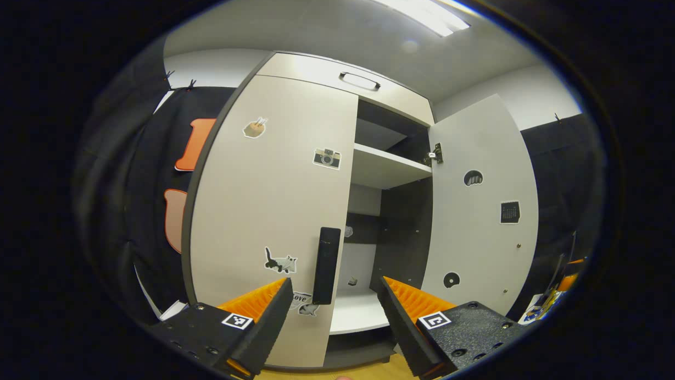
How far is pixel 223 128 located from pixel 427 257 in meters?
0.554

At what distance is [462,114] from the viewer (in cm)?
31.8

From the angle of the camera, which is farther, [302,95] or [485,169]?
[302,95]

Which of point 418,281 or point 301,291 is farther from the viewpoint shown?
point 418,281

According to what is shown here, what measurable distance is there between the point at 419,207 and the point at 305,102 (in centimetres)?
41.8

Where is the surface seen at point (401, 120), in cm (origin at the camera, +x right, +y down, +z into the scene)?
(18.1, -22.4, 44.2)

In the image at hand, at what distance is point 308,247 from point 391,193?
422mm

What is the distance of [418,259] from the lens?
40.4cm

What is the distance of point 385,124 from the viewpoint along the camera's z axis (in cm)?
47.3

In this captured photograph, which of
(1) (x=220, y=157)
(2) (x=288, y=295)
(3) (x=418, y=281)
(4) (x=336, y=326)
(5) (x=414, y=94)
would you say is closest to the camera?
(2) (x=288, y=295)

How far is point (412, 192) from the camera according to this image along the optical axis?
49.4cm

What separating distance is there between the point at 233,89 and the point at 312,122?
81.3 centimetres

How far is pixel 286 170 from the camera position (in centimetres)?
28.0

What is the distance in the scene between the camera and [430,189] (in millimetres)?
418

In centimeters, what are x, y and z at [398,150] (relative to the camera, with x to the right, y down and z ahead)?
(21.4, -15.8, 57.7)

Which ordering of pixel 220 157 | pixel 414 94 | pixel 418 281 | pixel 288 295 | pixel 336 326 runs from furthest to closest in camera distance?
pixel 414 94, pixel 418 281, pixel 336 326, pixel 220 157, pixel 288 295

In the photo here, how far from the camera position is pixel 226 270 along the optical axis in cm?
21.4

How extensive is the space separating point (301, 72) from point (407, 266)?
26.24 inches

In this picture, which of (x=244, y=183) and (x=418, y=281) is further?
(x=418, y=281)

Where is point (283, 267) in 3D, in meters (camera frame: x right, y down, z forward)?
(-0.088, 0.141, 0.248)

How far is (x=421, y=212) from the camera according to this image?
0.440m

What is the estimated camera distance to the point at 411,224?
47.5cm

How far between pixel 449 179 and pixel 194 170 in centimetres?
51.9
